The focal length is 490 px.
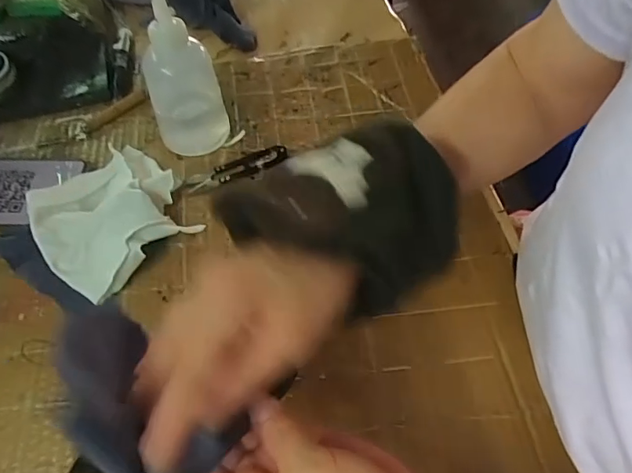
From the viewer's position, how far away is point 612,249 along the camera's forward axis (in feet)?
0.675

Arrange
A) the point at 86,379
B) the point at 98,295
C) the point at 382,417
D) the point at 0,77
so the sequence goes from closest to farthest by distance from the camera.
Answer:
the point at 86,379, the point at 382,417, the point at 98,295, the point at 0,77

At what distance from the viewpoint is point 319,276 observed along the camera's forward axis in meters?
0.238

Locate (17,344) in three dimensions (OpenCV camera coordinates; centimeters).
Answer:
(-22.7, 8.2, 36.9)

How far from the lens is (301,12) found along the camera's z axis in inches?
24.34

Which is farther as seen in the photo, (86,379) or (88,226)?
(88,226)

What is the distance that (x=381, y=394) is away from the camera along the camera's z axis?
0.347 metres

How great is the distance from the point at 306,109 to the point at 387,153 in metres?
0.247

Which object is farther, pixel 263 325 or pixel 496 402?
pixel 496 402

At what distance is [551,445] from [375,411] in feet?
0.388

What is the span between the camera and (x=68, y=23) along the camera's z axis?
517 mm

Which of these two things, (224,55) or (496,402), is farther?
(224,55)

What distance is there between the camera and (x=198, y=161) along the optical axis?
464 millimetres

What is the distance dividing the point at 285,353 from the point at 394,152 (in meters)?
0.124

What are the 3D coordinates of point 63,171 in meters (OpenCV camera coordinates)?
(-0.234, -0.061, 0.449)

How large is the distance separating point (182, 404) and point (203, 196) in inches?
9.83

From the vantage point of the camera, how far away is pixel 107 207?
1.291 ft

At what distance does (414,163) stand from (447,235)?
0.043 metres

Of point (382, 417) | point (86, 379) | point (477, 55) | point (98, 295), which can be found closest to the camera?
point (86, 379)

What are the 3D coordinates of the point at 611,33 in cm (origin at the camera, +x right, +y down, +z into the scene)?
(14.9, -10.3, 24.6)

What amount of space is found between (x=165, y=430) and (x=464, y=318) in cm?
23.9

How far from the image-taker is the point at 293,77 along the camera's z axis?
0.521m

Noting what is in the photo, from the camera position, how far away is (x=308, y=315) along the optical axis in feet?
0.788
